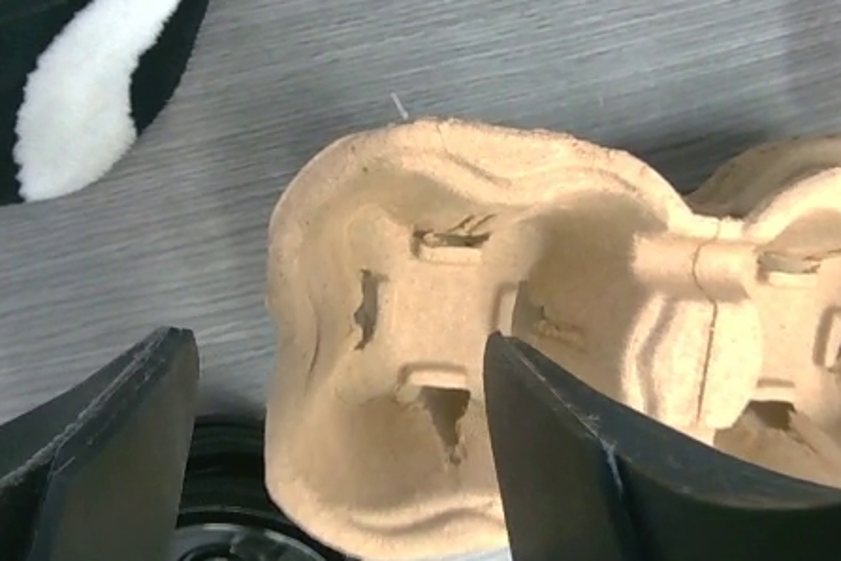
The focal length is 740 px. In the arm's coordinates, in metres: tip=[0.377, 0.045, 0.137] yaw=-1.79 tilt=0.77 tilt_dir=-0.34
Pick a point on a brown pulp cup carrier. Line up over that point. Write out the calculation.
Brown pulp cup carrier: at (678, 319)
Spot straight below the gripper: (326, 319)
Gap right in the image: about 0.084 m
Gap up in the image: about 0.000 m
Image right, in the arm's axes = (cos(yaw), sin(yaw)) = (cos(-1.79), sin(-1.79)) = (-0.217, -0.976)
Image up, in the arm's axes = (-sin(yaw), cos(yaw)) = (0.976, -0.217)
Move = gap right * image right + gap up * image up = 0.084 * (-0.217, -0.976) + 0.000 * (0.976, -0.217) = (-0.018, -0.082) m
New position = tip + move = (0.377, 0.045) + (-0.018, -0.082) = (0.359, -0.037) m
Distance to move = sqrt((-0.018)^2 + (-0.082)^2) = 0.084 m
Already lined up (within 0.02 m)? 0.084 >= 0.02, so no
